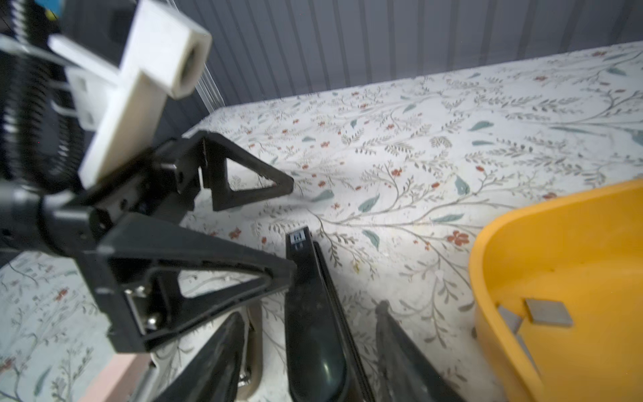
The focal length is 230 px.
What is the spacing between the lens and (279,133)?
0.475 m

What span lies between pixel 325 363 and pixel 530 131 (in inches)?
13.05

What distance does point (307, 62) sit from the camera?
0.600 m

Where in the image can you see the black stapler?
[315,351]

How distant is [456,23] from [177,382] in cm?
60.1

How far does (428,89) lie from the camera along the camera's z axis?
41.5 cm

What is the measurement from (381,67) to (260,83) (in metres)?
0.370

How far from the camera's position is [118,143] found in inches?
4.40

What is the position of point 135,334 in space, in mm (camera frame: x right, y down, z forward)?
(-76, 57, 99)

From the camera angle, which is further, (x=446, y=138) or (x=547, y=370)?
(x=446, y=138)

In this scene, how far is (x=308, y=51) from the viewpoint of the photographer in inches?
22.89

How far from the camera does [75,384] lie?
0.207 meters

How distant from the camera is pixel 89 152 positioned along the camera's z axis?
0.354 feet

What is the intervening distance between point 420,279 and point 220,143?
191 mm

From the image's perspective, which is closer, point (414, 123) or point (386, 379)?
point (386, 379)

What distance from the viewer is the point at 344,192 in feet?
0.926

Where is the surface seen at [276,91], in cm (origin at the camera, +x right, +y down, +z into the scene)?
(-10.2, -30.1, 70.0)
